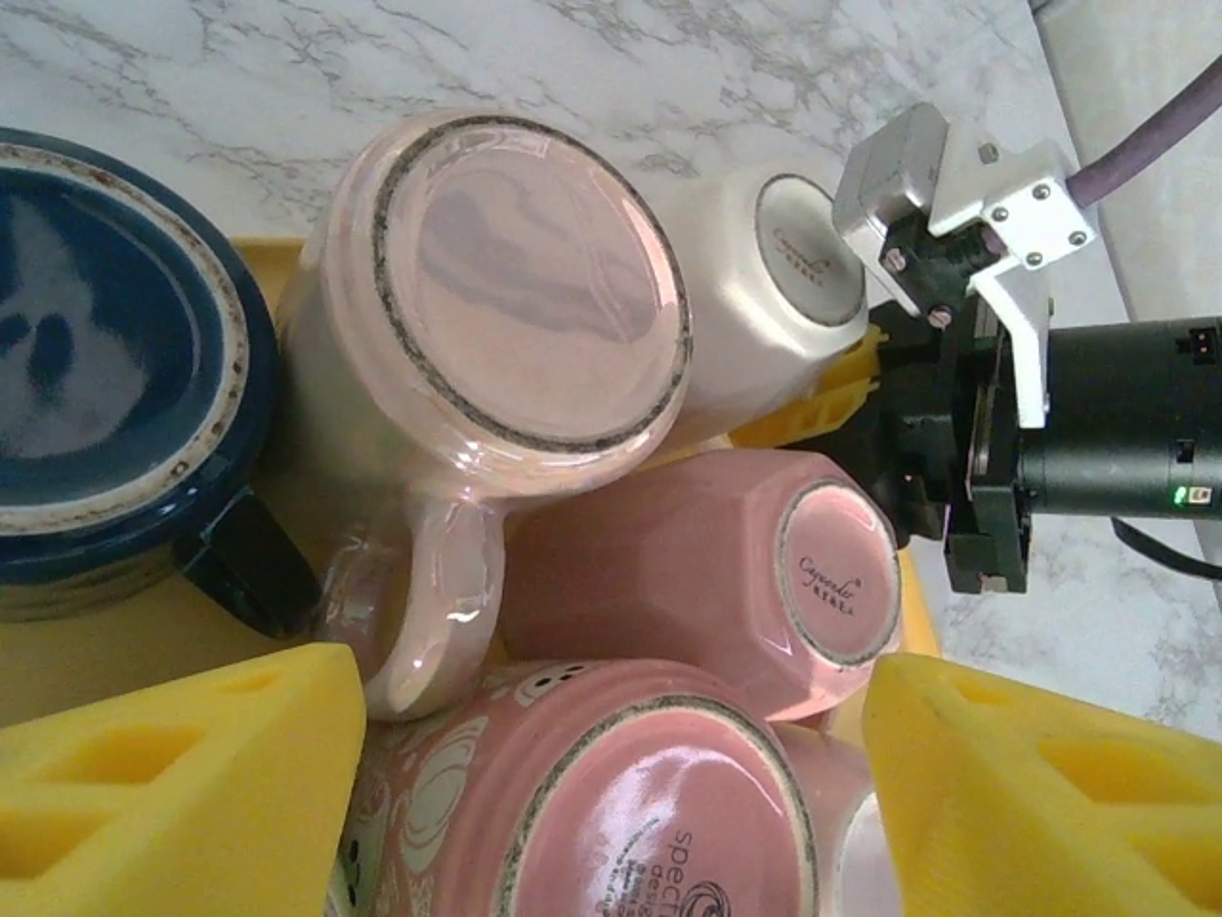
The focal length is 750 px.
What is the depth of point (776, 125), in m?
0.410
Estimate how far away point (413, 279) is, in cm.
13.5
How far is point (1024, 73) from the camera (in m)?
0.625
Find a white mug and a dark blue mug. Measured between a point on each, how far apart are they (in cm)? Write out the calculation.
White mug: pixel (755, 306), depth ~ 19.3 cm
Dark blue mug: pixel (96, 404), depth ~ 13.1 cm
Gap across the image ~ 13.2 cm
Depth gap = 19.3 - 13.1 = 6.2 cm
Total distance = sqrt(gap across the image**2 + depth gap**2) = sqrt(13.2**2 + 6.2**2) = 14.6 cm
